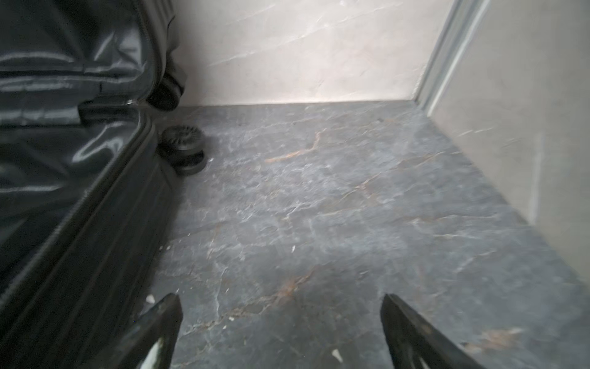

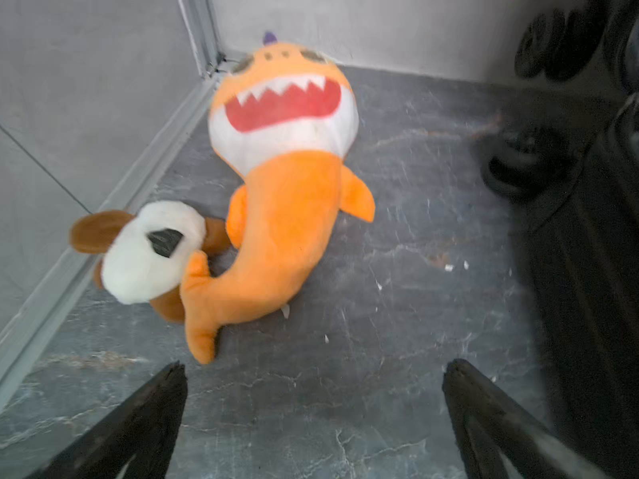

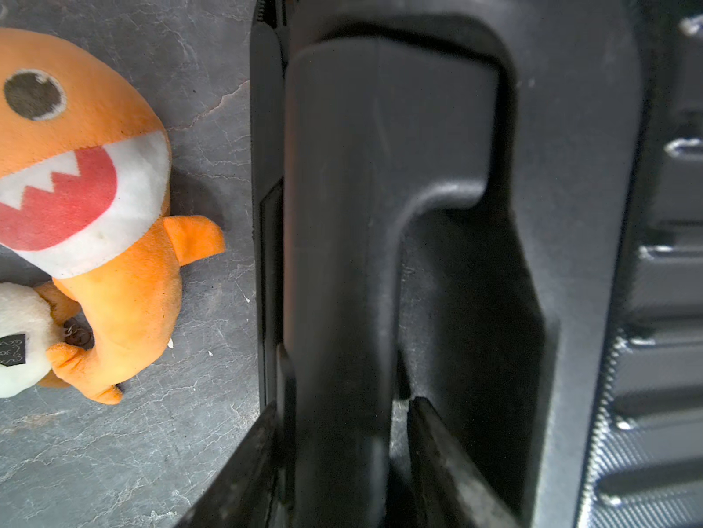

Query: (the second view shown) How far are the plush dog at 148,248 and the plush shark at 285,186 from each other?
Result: 3.8 inches
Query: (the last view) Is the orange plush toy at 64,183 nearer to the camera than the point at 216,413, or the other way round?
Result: The orange plush toy at 64,183
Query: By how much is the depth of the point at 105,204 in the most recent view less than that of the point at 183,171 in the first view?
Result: 4.7 inches
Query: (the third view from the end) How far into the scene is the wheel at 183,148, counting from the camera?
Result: 10.0 inches
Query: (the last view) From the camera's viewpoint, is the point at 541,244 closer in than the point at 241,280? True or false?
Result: True
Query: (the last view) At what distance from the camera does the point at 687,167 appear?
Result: 2.9 inches
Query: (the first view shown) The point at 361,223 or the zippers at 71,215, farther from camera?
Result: The point at 361,223
